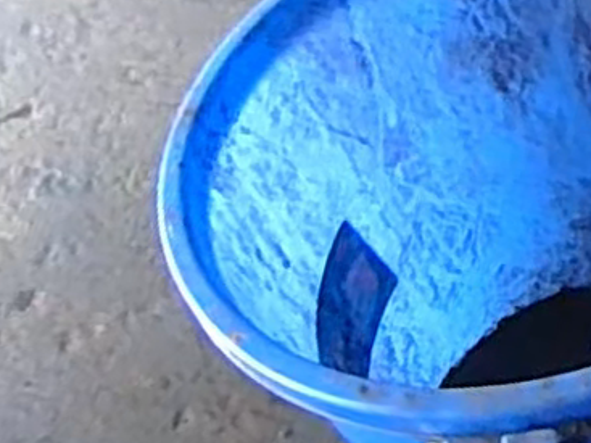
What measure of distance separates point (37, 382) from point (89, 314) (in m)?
0.086

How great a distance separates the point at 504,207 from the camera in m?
0.927

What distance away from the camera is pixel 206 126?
680 millimetres

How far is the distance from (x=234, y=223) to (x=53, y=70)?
73.6 cm

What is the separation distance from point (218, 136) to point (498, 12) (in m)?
0.247

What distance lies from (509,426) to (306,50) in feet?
1.181

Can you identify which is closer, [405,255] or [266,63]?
[266,63]

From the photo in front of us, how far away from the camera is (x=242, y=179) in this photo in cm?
71.1

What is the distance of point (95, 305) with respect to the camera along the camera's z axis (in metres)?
1.124

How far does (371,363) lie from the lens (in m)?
0.891

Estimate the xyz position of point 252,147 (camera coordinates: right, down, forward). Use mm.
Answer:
(-26, -49, 723)

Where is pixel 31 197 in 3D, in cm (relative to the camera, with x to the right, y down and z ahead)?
(-27.3, -2.5, 122.4)

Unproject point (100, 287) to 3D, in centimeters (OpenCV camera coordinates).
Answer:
(-19.0, 6.8, 113.8)

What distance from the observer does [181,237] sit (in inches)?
24.28

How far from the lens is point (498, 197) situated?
91.8 centimetres

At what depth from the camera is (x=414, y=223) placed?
888mm

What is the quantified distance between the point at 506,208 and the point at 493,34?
0.619ft

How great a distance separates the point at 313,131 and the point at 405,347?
0.247m

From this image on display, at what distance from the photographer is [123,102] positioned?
4.246 ft
